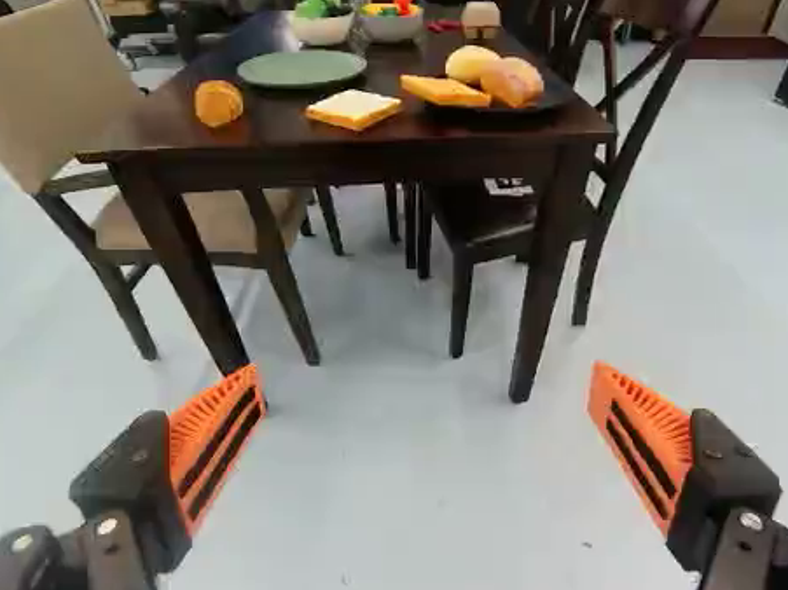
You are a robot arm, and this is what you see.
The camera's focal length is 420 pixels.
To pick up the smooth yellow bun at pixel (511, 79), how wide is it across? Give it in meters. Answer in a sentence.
For the smooth yellow bun at pixel (511, 79), the width is 0.076 metres.
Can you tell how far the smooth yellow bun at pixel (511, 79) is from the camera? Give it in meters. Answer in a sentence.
The range from the camera to the smooth yellow bun at pixel (511, 79) is 0.674 metres.
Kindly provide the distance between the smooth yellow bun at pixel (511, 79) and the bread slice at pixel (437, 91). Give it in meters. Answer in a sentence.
The distance from the smooth yellow bun at pixel (511, 79) to the bread slice at pixel (437, 91) is 0.125 metres.
